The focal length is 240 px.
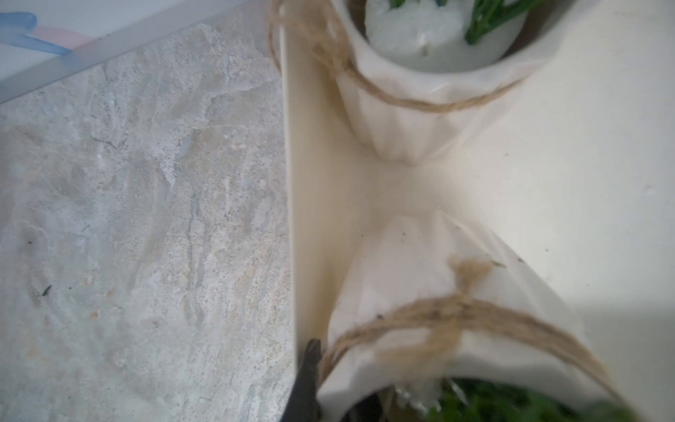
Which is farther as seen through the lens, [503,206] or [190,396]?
[190,396]

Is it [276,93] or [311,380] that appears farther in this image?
[276,93]

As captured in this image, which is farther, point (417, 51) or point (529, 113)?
point (529, 113)

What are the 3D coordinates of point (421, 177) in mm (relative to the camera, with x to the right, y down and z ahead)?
(56, -22, 151)

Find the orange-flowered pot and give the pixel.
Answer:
(409, 285)

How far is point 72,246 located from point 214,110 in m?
0.18

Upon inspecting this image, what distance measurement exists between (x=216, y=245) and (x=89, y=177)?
5.41 inches

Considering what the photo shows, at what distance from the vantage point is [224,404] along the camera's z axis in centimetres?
18.4

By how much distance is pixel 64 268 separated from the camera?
21.3 centimetres

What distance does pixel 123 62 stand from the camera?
201 millimetres

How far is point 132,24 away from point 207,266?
0.700 feet

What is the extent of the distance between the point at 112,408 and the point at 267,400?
0.15m

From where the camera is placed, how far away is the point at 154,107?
0.20m

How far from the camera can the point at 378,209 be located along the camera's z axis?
0.520ft

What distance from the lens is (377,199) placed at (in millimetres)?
159

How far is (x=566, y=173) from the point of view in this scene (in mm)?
135

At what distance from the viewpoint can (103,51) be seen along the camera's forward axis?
0.21m

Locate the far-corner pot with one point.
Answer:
(409, 116)

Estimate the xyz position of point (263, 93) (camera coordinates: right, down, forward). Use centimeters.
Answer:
(-5.3, -8.5, 17.8)
